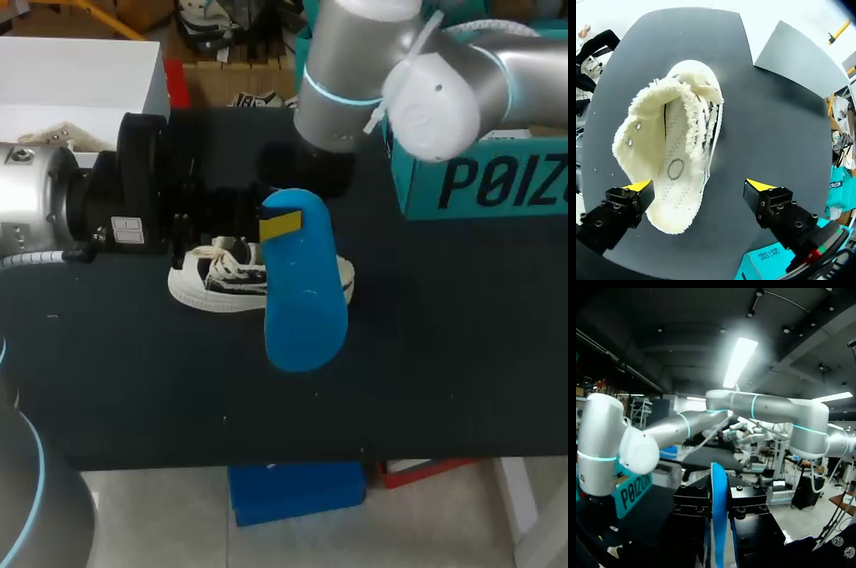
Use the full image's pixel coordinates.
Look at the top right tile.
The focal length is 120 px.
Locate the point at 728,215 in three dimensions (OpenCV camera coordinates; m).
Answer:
(0.025, 0.129, 0.182)

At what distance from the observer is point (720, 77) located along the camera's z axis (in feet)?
0.714

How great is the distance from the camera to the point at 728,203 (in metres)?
0.185

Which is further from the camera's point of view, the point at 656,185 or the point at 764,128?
the point at 764,128

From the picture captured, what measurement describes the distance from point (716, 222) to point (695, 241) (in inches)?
2.31

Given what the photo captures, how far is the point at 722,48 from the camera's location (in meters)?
0.234

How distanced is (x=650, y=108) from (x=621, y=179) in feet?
0.490

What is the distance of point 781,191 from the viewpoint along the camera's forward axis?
0.074 metres

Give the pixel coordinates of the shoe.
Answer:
[673,151]

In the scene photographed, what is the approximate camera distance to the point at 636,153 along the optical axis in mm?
110

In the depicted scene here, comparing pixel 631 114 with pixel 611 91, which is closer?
pixel 631 114

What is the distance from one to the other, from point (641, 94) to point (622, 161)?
0.215 feet

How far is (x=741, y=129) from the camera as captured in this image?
0.207 metres

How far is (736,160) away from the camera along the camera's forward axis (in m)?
0.198

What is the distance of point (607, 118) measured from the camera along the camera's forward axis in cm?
16.8

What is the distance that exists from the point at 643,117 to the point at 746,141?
160 mm

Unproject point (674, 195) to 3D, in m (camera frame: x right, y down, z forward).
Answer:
(-0.060, 0.082, 0.162)

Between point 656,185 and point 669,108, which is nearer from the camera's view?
point 656,185
